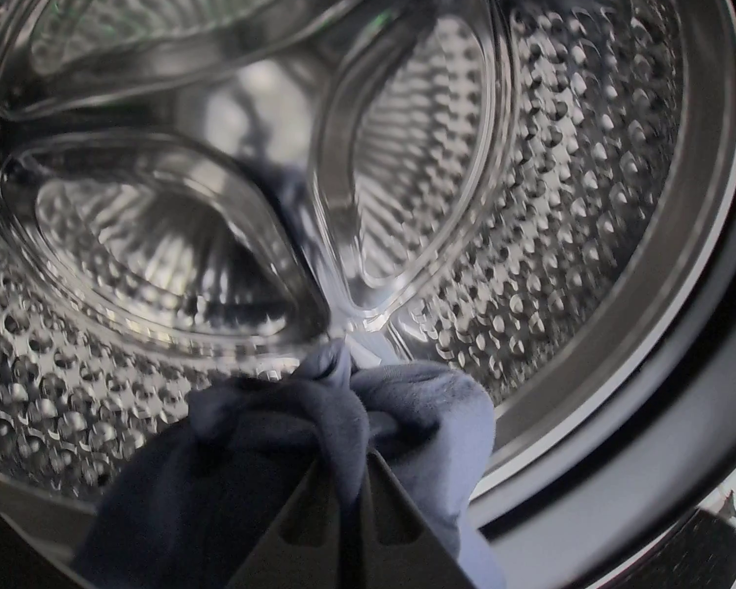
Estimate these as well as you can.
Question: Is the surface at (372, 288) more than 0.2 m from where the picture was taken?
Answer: yes

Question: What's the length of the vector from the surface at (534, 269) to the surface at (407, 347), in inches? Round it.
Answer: 7 in

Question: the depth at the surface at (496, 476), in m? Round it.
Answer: 0.11 m

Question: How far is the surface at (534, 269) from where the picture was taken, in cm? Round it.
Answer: 22 cm

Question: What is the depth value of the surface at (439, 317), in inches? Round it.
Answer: 12 in

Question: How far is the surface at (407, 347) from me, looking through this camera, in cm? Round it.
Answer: 32 cm

